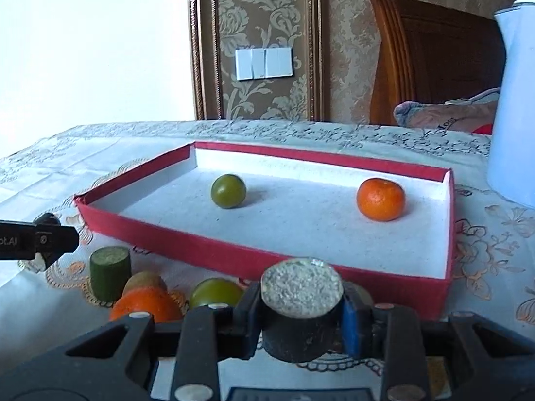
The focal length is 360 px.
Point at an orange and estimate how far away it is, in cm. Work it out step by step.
Location: (379, 198)
Edge pixels: (356, 199), (405, 199)
Span in pixels = 405 − 356 = 49 px
True span ≈ 4.3 cm
Depth = focal length × true span ÷ span in pixels = 360 × 4.3 ÷ 49 = 31.6 cm
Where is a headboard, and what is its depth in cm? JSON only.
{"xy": [436, 53], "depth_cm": 122.3}
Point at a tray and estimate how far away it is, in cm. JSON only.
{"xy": [299, 208], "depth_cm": 34.1}
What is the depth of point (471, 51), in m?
1.332
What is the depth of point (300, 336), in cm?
11.6
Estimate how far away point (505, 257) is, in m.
0.257
